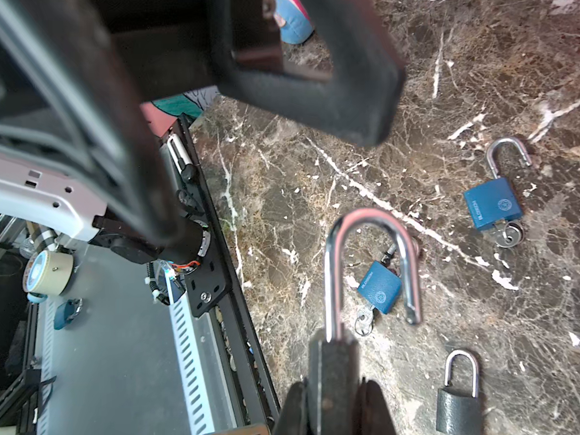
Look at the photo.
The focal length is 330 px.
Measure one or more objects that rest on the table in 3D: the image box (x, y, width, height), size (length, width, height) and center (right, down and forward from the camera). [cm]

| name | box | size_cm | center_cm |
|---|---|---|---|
| blue padlock | [464, 137, 68, 94] | [7.8, 4.3, 1.5] | [18.1, -2.5, 26.9] |

